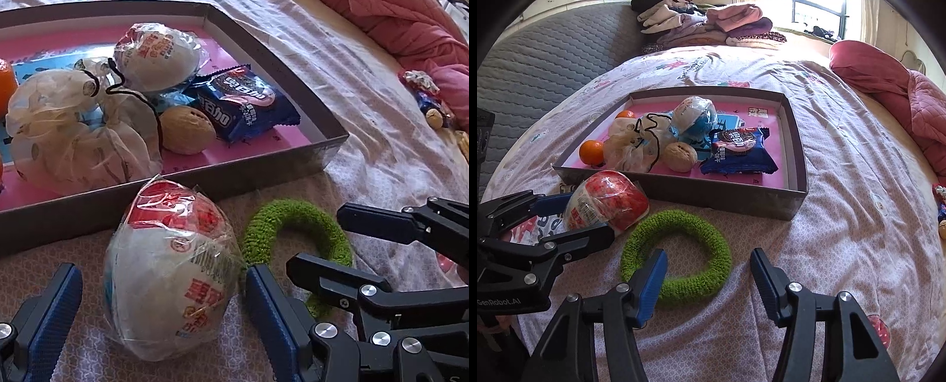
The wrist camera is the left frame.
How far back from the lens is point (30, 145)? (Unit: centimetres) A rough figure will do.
It's about 12 cm away.

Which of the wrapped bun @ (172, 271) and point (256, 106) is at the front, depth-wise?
The wrapped bun @ (172, 271).

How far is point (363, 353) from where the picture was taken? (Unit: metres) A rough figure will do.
0.08 m, roughly.

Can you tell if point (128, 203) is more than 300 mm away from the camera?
Nope

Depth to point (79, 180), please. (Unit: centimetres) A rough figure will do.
The depth is 13 cm.

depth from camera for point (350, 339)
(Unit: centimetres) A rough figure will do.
Roughly 8 cm from the viewpoint.

